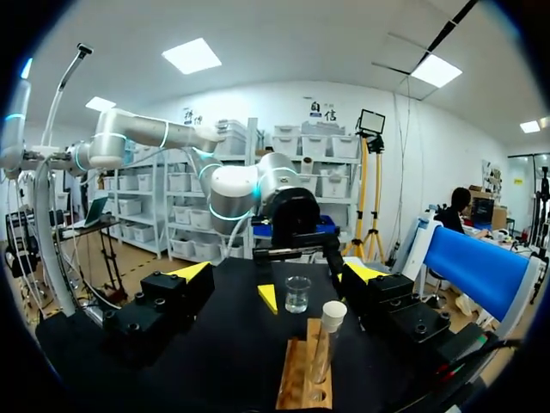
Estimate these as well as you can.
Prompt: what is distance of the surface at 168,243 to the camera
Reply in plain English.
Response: Maybe 212 centimeters.

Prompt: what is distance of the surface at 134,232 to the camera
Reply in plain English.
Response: Maybe 228 centimeters.

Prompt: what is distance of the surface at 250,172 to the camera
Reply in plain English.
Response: Maybe 40 centimeters.

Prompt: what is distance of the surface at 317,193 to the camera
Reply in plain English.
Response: Maybe 189 centimeters.

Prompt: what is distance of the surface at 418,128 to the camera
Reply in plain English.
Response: Maybe 204 centimeters.

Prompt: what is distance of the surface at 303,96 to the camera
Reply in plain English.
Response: Maybe 224 centimeters.

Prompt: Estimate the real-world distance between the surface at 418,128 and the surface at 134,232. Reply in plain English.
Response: My estimate is 489 centimeters.

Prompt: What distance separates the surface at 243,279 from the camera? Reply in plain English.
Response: 57 centimeters from the camera.

